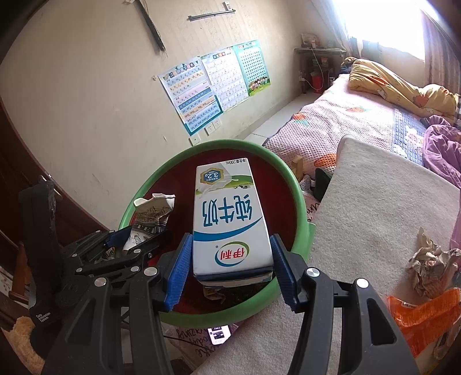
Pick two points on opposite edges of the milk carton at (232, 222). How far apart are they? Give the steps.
Physical size ≈ 4.9 cm
Edges: (192, 226), (265, 220)
Apparent size = sqrt((265 - 192)^2 + (226 - 220)^2) = 73 px
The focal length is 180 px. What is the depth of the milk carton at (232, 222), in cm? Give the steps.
Distance = focal length * physical size / apparent size = 180 * 4.9 / 73 = 12.1 cm
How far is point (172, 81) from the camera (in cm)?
104.7
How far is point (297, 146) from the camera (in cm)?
73.6
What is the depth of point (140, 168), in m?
1.191
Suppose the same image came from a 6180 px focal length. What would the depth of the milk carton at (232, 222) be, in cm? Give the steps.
Distance = focal length * physical size / apparent size = 6180 * 4.9 / 73 = 414.8 cm
